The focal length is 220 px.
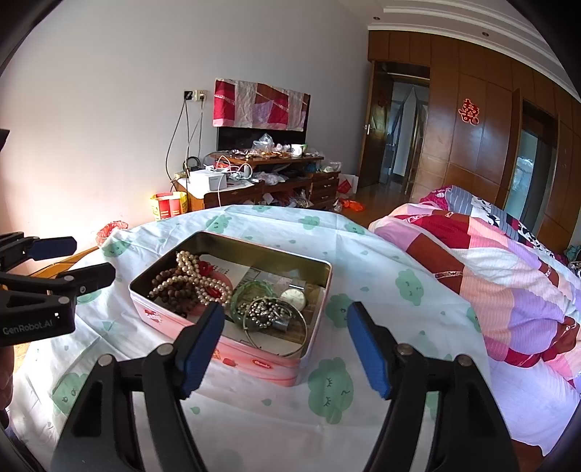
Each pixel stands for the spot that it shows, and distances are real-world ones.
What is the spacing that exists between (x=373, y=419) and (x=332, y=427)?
3.7 centimetres

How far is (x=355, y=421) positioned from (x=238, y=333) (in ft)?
0.479

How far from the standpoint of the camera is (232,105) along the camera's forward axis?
126.1cm

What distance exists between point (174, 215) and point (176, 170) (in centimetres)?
35.7

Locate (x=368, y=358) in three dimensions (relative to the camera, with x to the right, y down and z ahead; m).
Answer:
(0.034, 0.045, 0.078)

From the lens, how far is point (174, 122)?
1200 millimetres

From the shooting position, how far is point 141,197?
1286 mm

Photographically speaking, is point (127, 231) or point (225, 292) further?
point (127, 231)

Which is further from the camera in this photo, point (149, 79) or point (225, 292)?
point (149, 79)

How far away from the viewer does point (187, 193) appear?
1.322 m

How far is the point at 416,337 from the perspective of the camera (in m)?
0.213

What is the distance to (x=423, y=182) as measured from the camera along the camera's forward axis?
2.448 meters

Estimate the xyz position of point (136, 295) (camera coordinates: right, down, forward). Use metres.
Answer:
(-0.147, 0.048, 0.184)

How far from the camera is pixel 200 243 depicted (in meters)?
0.314

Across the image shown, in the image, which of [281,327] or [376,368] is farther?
[281,327]

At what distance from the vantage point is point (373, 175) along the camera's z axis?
341.4 centimetres

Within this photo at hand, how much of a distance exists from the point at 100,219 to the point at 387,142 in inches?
168.11
